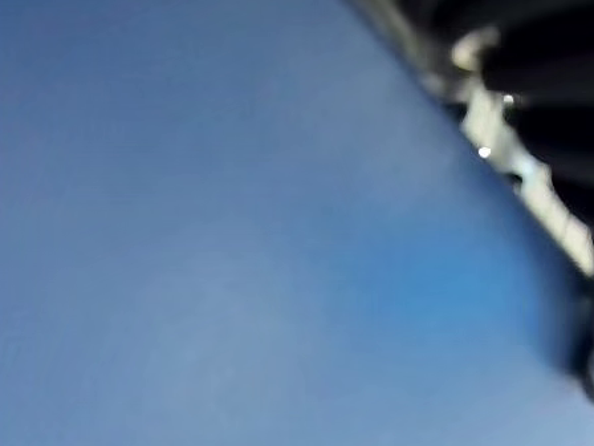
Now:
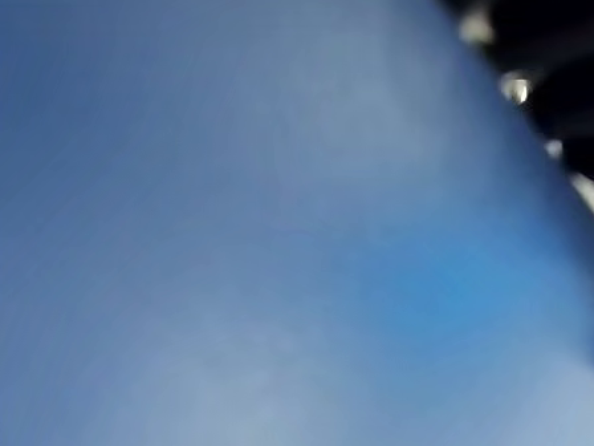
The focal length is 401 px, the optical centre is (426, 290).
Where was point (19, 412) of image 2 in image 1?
out of view
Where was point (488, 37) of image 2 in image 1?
moved
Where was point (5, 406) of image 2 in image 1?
out of view
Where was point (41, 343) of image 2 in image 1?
out of view
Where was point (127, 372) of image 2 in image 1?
out of view
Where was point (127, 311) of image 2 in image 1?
out of view
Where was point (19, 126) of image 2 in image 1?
out of view
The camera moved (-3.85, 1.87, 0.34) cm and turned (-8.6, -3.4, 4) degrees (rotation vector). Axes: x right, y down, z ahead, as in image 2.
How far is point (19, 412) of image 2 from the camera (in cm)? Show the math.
In image 1: out of view, so can't triangulate
Depth by eye ≈ 3.8 cm
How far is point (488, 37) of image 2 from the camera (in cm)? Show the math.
In image 1: it moved, so can't triangulate
Depth by eye ≈ 5.9 cm
